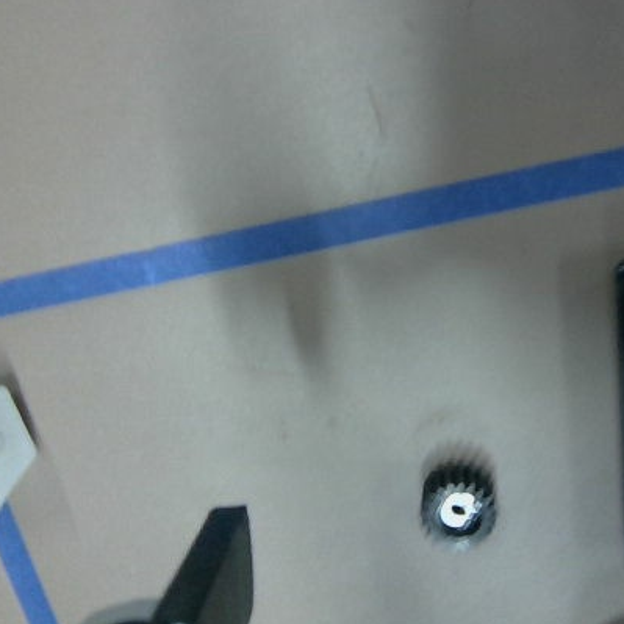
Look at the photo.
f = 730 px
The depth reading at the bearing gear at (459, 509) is 8.1 in.
